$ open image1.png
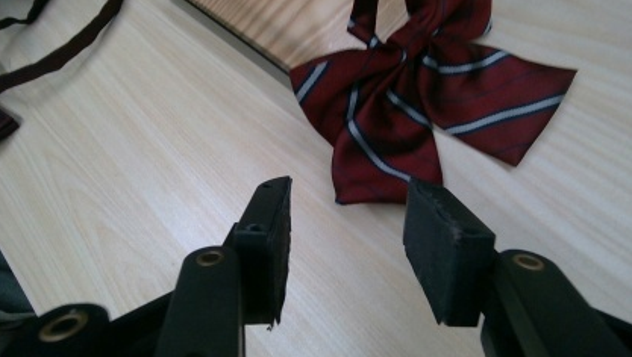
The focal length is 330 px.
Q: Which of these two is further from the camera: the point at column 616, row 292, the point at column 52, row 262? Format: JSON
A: {"result": "point at column 52, row 262"}
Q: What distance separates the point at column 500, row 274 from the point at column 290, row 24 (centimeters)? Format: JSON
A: {"result_cm": 20.2}
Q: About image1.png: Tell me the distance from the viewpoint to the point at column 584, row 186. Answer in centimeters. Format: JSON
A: {"result_cm": 16.7}
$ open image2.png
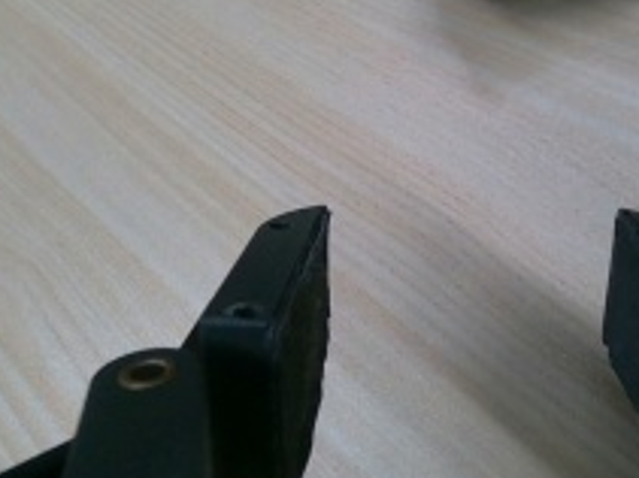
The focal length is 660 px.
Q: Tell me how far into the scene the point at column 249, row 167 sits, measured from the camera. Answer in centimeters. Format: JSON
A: {"result_cm": 16.4}
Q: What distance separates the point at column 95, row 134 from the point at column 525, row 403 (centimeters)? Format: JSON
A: {"result_cm": 13.6}
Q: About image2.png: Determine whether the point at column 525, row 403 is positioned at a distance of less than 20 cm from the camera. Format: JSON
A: {"result": true}
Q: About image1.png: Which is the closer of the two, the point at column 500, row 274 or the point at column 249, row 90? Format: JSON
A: {"result": "point at column 500, row 274"}
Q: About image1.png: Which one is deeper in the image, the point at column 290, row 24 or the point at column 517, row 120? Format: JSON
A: {"result": "point at column 290, row 24"}
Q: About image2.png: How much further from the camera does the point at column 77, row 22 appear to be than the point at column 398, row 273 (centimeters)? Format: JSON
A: {"result_cm": 7.1}
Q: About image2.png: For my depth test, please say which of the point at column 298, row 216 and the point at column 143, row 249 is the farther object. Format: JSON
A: {"result": "point at column 143, row 249"}
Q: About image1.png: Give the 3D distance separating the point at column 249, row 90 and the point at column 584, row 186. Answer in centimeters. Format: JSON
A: {"result_cm": 20.3}
